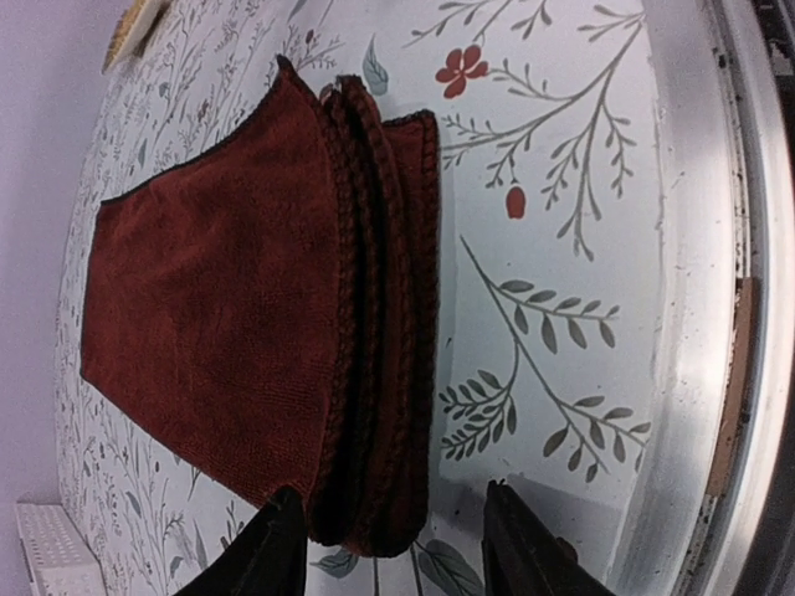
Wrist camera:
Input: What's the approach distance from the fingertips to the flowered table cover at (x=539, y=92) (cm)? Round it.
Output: roughly 5 cm
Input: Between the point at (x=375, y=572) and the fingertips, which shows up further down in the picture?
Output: the point at (x=375, y=572)
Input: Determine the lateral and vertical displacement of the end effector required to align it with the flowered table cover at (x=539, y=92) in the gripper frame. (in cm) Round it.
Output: right 4 cm, then up 9 cm
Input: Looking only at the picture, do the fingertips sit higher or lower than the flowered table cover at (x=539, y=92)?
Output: lower
